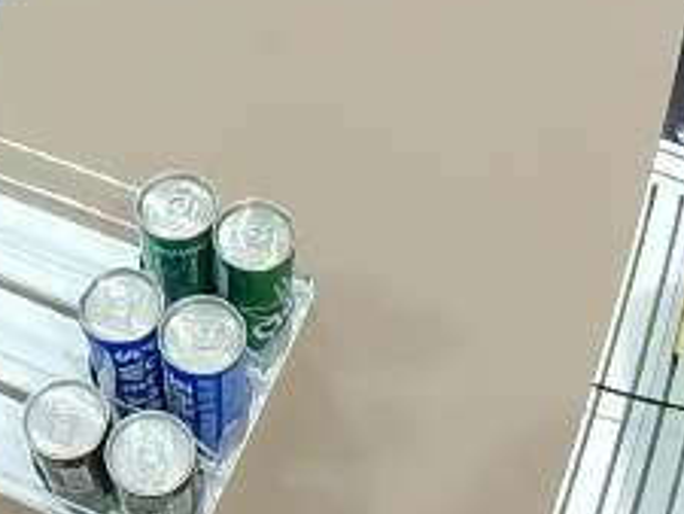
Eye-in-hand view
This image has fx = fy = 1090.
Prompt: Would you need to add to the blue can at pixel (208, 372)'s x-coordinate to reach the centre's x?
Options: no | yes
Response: yes

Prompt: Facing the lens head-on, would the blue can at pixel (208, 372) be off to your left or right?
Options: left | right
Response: right

